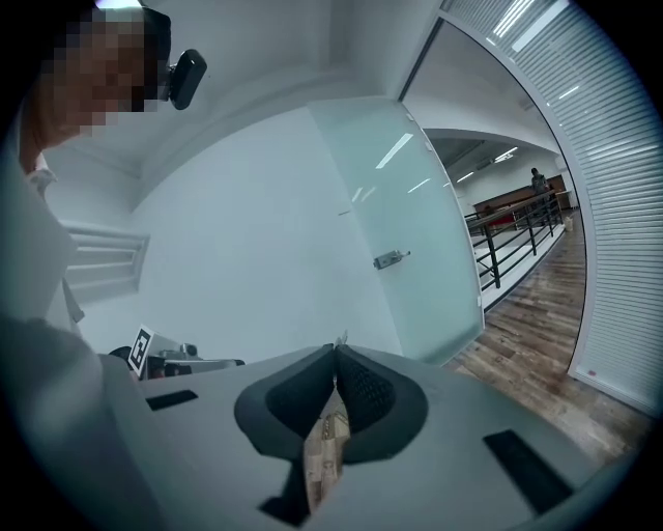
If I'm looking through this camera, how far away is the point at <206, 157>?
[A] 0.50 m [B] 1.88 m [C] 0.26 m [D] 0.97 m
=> D
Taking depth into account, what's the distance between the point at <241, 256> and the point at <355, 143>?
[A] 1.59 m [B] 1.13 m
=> B
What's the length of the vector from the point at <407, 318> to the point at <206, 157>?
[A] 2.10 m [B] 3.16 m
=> A
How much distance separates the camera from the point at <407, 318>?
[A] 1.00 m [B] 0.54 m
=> A
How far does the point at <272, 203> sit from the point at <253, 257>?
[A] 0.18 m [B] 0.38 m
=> B
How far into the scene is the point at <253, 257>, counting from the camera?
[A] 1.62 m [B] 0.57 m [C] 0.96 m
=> C
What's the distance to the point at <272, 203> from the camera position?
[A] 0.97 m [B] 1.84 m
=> A
